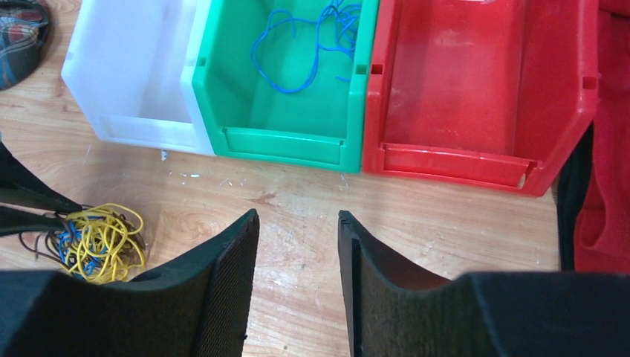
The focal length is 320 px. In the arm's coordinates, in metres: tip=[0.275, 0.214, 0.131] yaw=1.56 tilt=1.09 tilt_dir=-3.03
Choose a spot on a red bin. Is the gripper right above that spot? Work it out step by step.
Red bin: pixel (482, 104)
Spot straight below the gripper: (337, 229)
Error right in the picture ≈ 0.118 m
Error up in the picture ≈ 0.097 m
Picture right, in the arm's axes = (cos(yaw), sin(yaw)) = (cos(1.56), sin(1.56)) = (0.011, 1.000)
Picture up, in the arm's axes = (-sin(yaw), cos(yaw)) = (-1.000, 0.011)
Move = error right × picture right + error up × picture up = 0.118 × (0.011, 1.000) + 0.097 × (-1.000, 0.011) = (-0.096, 0.119) m
Target = tip + move = (0.275, 0.214) + (-0.096, 0.119) = (0.179, 0.333) m
Length of the move = √((-0.096)² + 0.119²) = 0.153 m
Lined up (within 0.02 m)? 0.153 ≥ 0.02, so no
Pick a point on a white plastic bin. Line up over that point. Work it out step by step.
White plastic bin: pixel (132, 55)
Spot straight below the gripper: (337, 229)
Error right in the picture ≈ -0.191 m
Error up in the picture ≈ 0.164 m
Picture right, in the arm's axes = (cos(yaw), sin(yaw)) = (cos(1.56), sin(1.56)) = (0.011, 1.000)
Picture up, in the arm's axes = (-sin(yaw), cos(yaw)) = (-1.000, 0.011)
Move = error right × picture right + error up × picture up = -0.191 × (0.011, 1.000) + 0.164 × (-1.000, 0.011) = (-0.166, -0.189) m
Target = tip + move = (0.275, 0.214) + (-0.166, -0.189) = (0.109, 0.025) m
Length of the move = √((-0.166)² + (-0.189)²) = 0.252 m
Lined up to begin with (within 0.02 m)? 0.252 ≥ 0.02, so no
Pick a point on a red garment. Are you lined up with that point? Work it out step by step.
Red garment: pixel (602, 224)
Spot straight below the gripper: (337, 229)
Error right in the picture ≈ 0.170 m
Error up in the picture ≈ 0.001 m
Picture right, in the arm's axes = (cos(yaw), sin(yaw)) = (cos(1.56), sin(1.56)) = (0.011, 1.000)
Picture up, in the arm's axes = (-sin(yaw), cos(yaw)) = (-1.000, 0.011)
Move = error right × picture right + error up × picture up = 0.170 × (0.011, 1.000) + 0.001 × (-1.000, 0.011) = (0.001, 0.170) m
Target = tip + move = (0.275, 0.214) + (0.001, 0.170) = (0.276, 0.384) m
Length of the move = √(0.001² + 0.170²) = 0.170 m
Lined up (within 0.02 m)? 0.170 ≥ 0.02, so no
